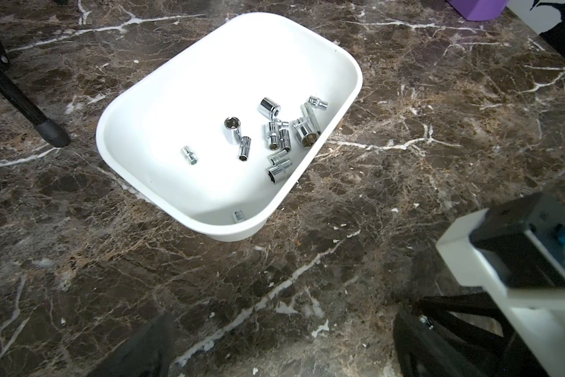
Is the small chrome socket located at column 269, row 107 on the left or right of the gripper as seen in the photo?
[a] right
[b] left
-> [b] left
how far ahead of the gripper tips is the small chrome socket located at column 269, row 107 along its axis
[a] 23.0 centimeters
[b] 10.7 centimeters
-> [a] 23.0 centimeters
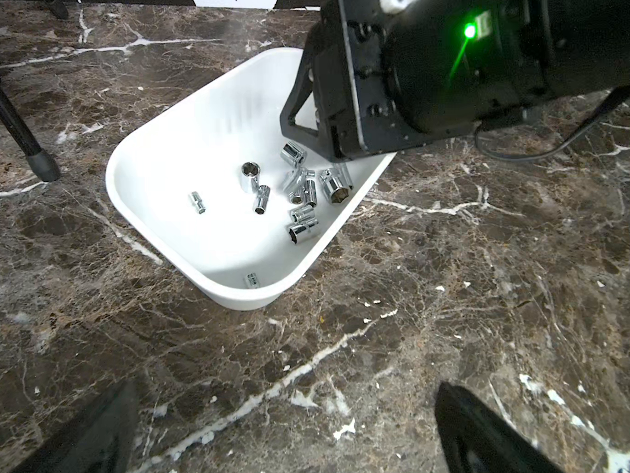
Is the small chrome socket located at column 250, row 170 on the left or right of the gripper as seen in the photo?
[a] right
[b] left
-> [b] left
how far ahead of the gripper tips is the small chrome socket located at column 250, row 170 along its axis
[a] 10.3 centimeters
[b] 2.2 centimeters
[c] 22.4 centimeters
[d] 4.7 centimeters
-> [c] 22.4 centimeters
